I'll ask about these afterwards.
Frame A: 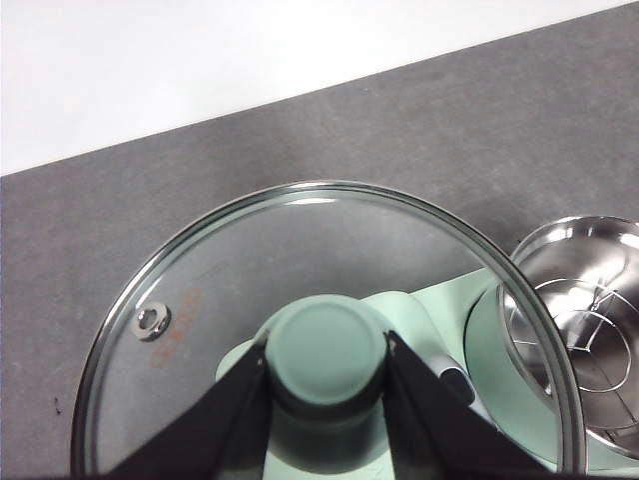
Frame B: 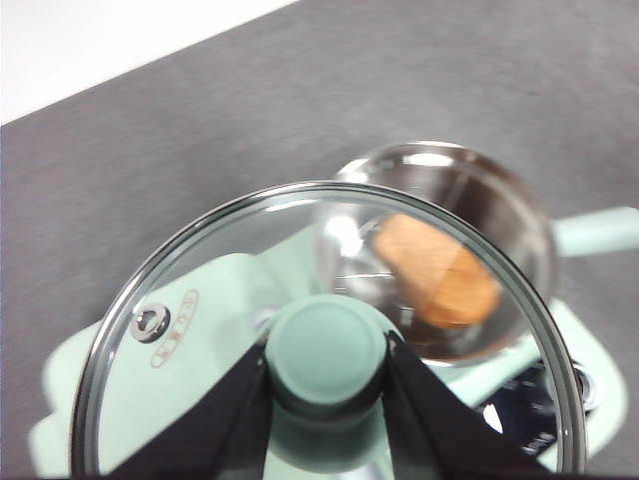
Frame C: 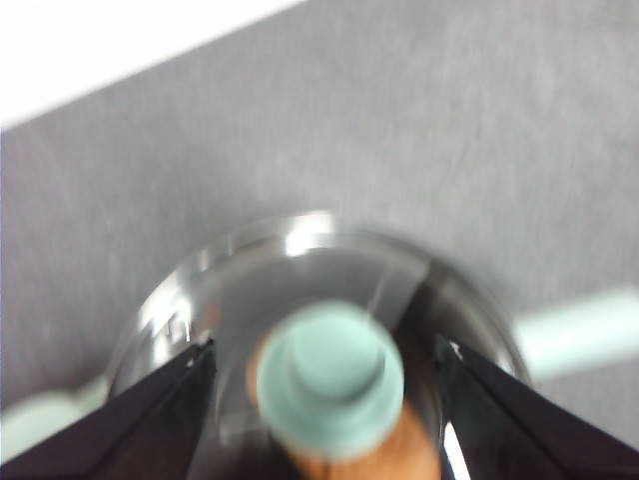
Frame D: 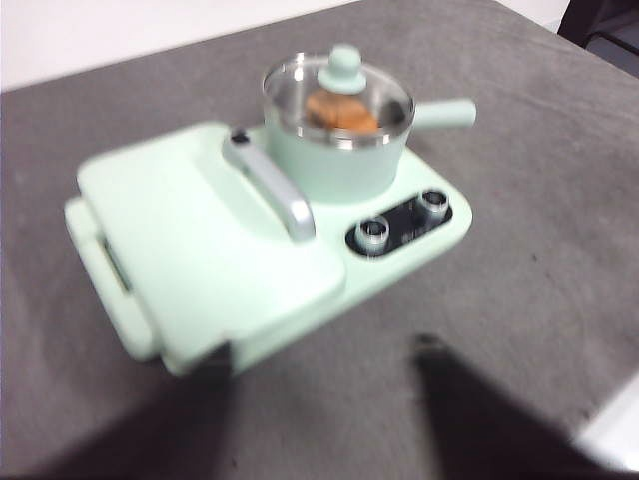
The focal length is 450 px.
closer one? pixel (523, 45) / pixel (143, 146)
pixel (143, 146)

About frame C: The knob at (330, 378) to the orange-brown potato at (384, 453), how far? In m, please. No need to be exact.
0.06

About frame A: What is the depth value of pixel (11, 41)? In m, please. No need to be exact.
0.39

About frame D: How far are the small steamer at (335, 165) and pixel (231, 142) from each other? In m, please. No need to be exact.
0.10

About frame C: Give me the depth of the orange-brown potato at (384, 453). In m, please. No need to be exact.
0.17

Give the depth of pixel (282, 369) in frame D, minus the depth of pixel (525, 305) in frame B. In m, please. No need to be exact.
0.26

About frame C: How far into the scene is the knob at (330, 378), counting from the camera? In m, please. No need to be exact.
0.13

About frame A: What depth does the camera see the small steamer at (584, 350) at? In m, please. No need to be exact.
0.34

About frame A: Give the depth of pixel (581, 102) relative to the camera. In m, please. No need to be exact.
0.57

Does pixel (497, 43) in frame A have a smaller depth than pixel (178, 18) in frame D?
Yes

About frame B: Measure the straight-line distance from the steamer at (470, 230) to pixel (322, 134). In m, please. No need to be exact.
0.35

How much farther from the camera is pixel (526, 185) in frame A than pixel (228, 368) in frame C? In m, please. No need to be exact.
0.30

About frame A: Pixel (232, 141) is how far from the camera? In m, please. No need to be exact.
0.54

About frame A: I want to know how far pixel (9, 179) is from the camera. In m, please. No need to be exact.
0.51

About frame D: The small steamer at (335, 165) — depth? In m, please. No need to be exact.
0.44

